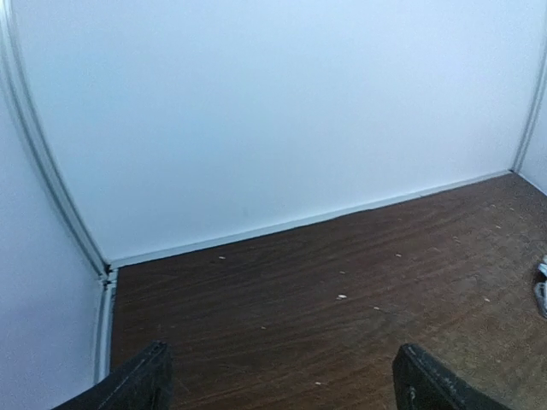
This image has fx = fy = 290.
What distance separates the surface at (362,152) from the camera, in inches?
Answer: 21.0 in
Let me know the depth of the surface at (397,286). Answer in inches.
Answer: 16.6 in
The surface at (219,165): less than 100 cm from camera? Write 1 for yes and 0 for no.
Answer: 1
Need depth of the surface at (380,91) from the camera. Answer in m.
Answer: 0.471 m
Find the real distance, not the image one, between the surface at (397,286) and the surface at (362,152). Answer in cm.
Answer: 26.0 cm
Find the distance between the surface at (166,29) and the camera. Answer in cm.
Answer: 32.2 cm
